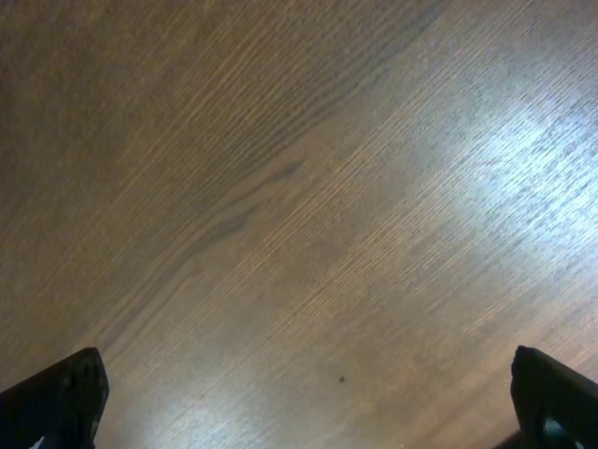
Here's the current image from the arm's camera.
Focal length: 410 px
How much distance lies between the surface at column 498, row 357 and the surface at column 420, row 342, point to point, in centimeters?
About 7.0 cm

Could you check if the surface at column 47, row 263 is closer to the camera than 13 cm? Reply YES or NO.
NO

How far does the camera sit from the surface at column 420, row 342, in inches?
About 12.2 in

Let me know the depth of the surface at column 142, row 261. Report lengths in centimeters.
About 26.9 cm

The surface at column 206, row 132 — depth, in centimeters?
About 24.0 cm

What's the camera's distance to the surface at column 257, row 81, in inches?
About 9.1 in

